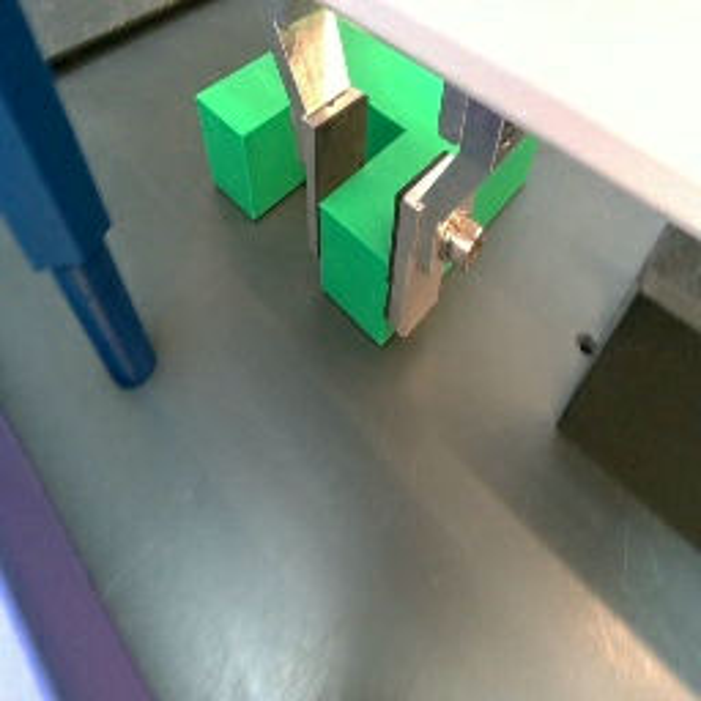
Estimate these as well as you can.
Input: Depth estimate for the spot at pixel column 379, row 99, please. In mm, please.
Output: 184 mm
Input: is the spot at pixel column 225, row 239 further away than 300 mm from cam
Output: no
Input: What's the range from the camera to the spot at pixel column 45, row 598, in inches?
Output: 2.9 in
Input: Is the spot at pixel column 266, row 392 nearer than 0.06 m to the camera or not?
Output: no
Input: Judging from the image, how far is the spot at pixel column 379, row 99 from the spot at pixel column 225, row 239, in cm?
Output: 8.0 cm
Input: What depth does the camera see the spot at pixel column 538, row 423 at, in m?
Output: 0.137 m
